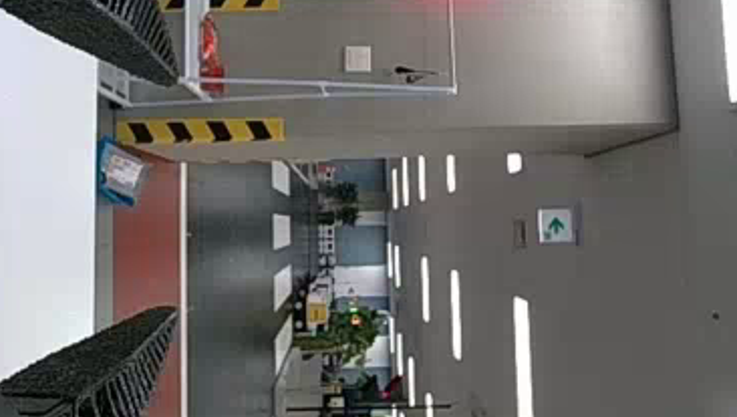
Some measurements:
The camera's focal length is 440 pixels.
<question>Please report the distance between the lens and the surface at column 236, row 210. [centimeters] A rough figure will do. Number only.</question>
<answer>443</answer>
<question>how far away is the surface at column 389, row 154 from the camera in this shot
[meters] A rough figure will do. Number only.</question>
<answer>2.73</answer>
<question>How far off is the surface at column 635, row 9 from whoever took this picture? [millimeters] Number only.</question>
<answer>2129</answer>
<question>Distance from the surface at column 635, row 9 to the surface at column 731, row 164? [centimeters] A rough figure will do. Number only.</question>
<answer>86</answer>
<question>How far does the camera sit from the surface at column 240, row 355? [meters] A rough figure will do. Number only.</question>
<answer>4.53</answer>
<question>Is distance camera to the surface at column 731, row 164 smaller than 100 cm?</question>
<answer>no</answer>
